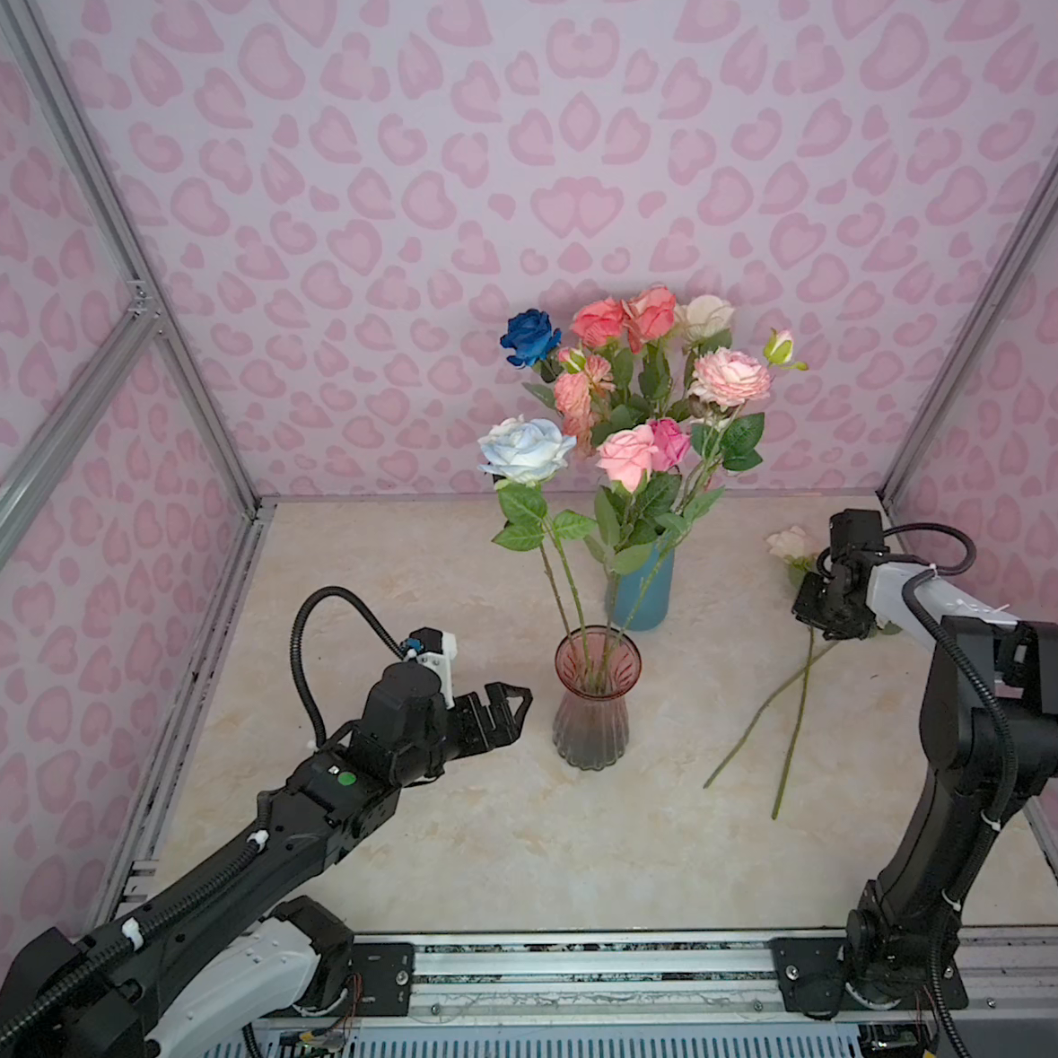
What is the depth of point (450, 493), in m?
1.263
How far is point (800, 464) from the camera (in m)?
1.219
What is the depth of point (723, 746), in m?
0.929
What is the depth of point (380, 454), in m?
1.195
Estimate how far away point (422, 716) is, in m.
0.627
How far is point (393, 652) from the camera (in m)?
0.728
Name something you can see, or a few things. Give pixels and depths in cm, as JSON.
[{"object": "coral pink artificial rose", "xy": [597, 322], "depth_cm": 81.4}, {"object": "pink carnation spray stem", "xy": [576, 390], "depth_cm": 76.3}, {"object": "blue artificial rose", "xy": [532, 338], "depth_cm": 79.3}, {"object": "red ribbed glass vase", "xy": [596, 667], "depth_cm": 82.3}]
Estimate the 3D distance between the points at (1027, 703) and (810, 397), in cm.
69.0
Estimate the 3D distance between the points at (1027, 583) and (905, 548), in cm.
27.7
